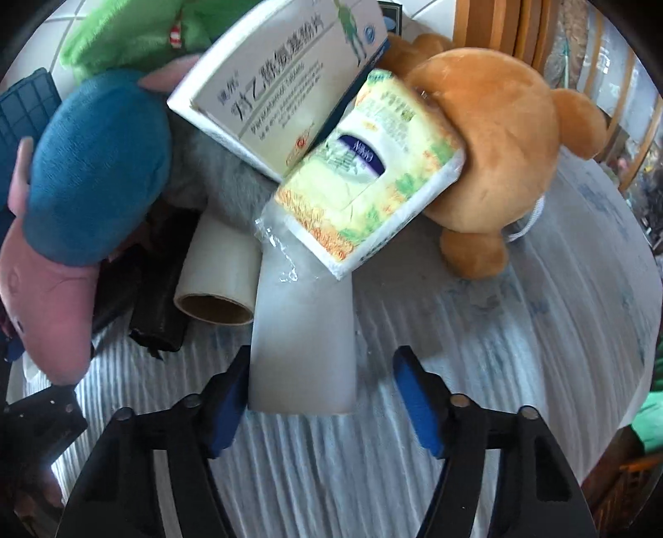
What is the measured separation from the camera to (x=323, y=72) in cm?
8.7

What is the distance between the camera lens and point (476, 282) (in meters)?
0.144

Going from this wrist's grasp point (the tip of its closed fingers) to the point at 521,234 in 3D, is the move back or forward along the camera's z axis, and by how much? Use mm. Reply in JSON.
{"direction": "forward", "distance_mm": 30}

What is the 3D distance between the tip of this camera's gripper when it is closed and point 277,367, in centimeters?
4.3

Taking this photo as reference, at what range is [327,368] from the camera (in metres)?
0.094

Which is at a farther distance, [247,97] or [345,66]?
[345,66]

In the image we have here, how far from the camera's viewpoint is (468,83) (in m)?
0.078

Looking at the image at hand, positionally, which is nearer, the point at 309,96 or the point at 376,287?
the point at 309,96

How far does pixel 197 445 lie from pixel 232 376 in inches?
1.37

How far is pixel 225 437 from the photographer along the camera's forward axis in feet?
0.221

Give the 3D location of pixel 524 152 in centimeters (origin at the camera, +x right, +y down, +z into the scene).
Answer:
(9.3, -6.1, 8.1)

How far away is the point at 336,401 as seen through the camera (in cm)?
9.1

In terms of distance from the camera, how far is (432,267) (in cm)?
15.1

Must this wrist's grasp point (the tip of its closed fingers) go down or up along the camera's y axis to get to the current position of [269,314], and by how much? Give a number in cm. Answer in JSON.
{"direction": "up", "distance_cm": 2.3}

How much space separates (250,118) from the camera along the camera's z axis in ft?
0.257

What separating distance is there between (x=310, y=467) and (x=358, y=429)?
1.23 inches

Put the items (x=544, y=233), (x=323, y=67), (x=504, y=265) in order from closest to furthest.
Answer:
(x=323, y=67)
(x=504, y=265)
(x=544, y=233)

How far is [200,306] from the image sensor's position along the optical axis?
12.6cm

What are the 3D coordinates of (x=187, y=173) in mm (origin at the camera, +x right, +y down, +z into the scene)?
(-74, -58, 112)

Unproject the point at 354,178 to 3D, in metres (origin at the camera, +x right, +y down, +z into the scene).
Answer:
(0.010, -0.038, 0.088)

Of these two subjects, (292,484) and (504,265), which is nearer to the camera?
(292,484)

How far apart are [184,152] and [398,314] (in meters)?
0.145

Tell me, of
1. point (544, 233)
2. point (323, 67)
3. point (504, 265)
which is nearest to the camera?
point (323, 67)

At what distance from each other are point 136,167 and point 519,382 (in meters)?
0.232

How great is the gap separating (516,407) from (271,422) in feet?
0.454

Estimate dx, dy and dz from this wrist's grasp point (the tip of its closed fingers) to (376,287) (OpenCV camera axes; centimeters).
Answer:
(2.8, -3.4, 1.7)

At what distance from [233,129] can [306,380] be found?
0.097 metres
